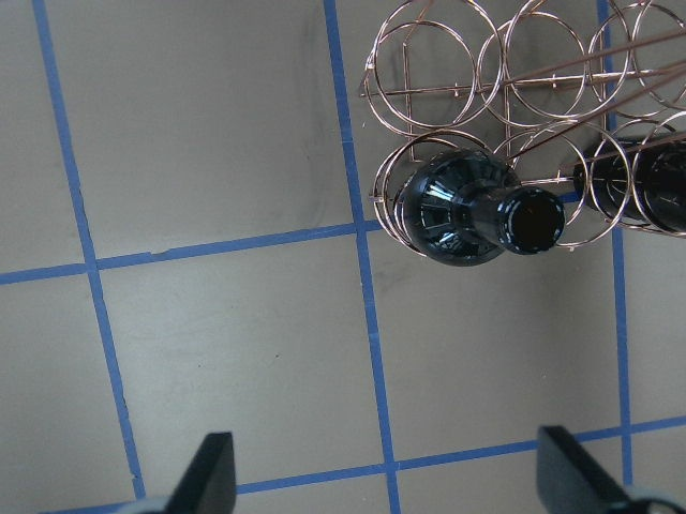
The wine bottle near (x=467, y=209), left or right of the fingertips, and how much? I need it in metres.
0.050 metres right
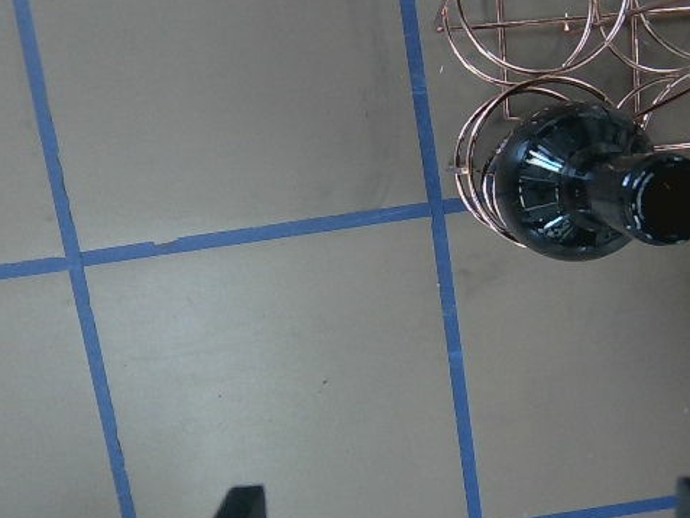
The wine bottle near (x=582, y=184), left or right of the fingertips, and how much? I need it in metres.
0.050 metres right
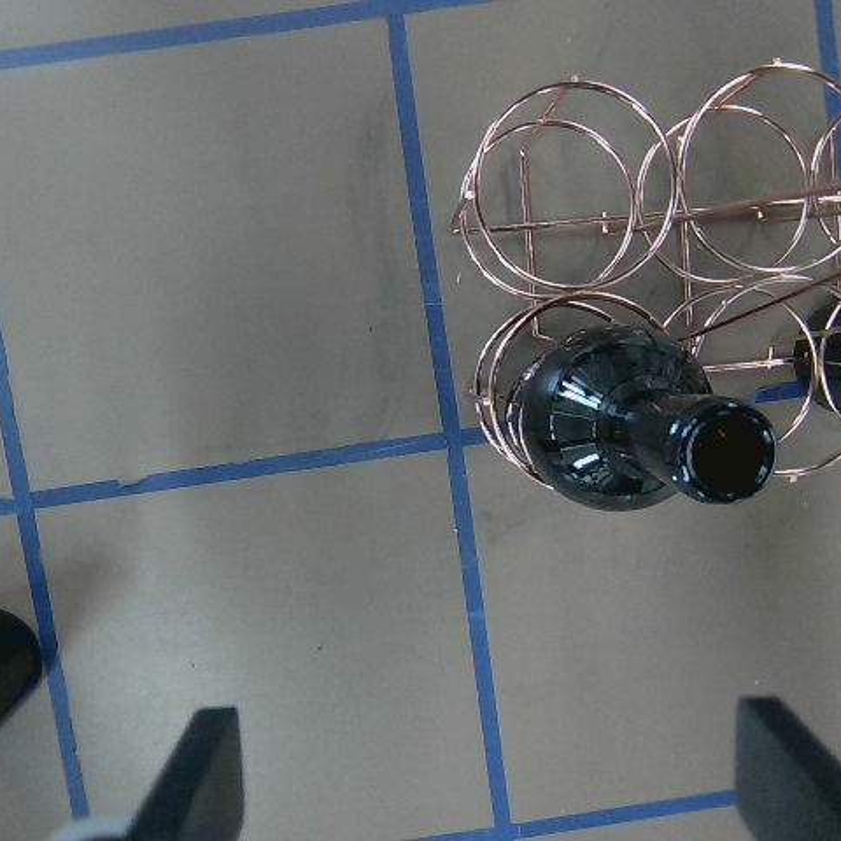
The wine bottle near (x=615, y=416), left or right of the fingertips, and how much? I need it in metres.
0.052 metres right
